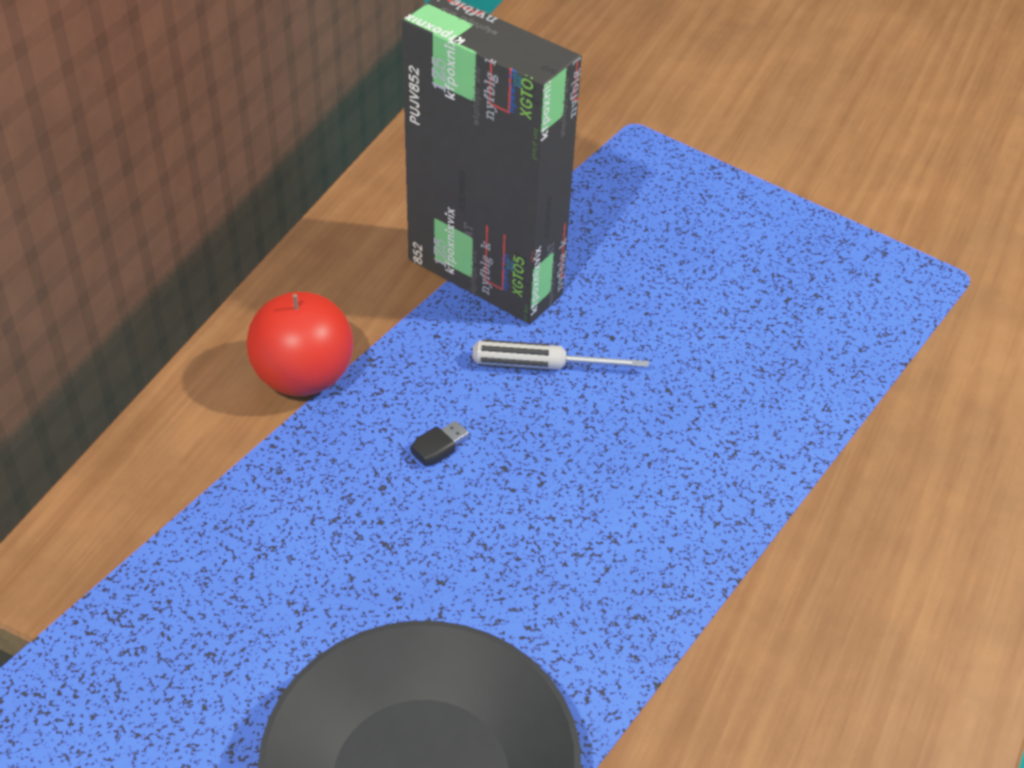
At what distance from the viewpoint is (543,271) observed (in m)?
0.87

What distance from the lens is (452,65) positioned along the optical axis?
2.616 ft

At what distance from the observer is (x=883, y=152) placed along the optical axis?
1.02 metres

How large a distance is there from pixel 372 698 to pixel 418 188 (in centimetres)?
32.4

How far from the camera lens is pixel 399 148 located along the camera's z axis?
1011 millimetres

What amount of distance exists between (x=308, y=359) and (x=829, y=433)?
0.990ft

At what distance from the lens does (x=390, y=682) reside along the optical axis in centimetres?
70.8

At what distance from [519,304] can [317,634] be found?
253 mm

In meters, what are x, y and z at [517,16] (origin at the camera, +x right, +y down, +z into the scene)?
(0.004, -0.285, 1.128)

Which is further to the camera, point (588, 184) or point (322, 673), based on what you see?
point (588, 184)

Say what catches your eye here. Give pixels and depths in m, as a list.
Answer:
- plug (438, 443): 0.813 m

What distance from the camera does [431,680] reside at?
0.71m

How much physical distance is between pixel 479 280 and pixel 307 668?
0.968ft

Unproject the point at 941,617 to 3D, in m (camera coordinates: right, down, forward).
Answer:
(0.224, 0.122, 0.757)

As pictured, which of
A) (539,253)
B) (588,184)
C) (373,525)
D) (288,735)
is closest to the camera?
(288,735)

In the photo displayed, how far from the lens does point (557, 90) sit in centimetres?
77.9

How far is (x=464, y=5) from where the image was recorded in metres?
0.81

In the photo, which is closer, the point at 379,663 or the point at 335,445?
the point at 379,663
